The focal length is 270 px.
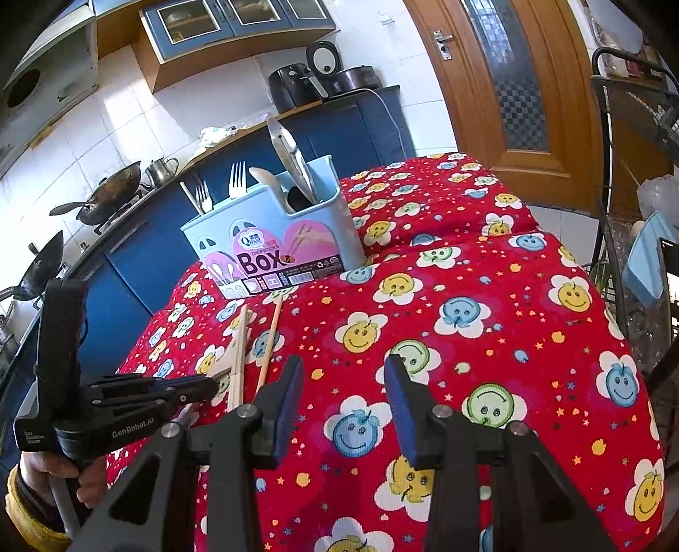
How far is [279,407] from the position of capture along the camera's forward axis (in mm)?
80

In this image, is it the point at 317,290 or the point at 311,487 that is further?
the point at 317,290

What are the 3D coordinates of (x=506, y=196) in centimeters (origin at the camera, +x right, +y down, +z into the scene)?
(19.8, -9.9, 26.1)

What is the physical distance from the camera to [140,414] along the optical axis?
0.11 metres

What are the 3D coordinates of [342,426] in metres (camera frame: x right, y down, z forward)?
(0.002, 0.085, 0.133)

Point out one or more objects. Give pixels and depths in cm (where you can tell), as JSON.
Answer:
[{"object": "wooden door", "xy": [514, 81]}, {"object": "blue kitchen counter", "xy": [139, 254], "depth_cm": 62.3}, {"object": "spoon", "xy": [264, 176], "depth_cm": 26.1}]

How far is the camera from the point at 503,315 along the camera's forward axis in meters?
0.15

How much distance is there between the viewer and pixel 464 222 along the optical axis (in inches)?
10.30

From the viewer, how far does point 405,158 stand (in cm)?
141.9

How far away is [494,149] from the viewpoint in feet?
3.72

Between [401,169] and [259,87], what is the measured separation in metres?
1.30

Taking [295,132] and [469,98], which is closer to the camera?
[295,132]

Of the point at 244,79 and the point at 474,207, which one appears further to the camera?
the point at 244,79

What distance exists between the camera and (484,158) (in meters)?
1.21

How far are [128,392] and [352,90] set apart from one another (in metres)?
1.54

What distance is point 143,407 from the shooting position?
0.12 metres

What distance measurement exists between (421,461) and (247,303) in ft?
0.84

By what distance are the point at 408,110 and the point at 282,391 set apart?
1.66m
